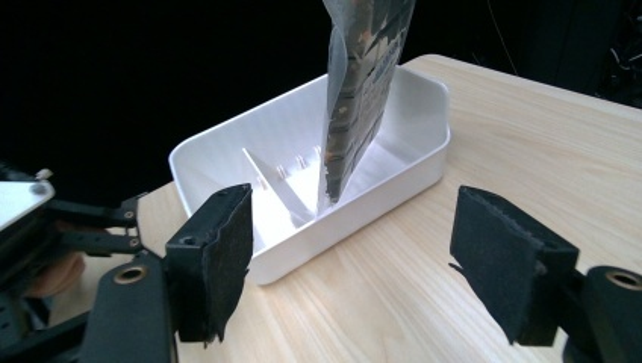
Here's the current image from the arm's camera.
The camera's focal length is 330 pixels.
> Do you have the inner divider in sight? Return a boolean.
True
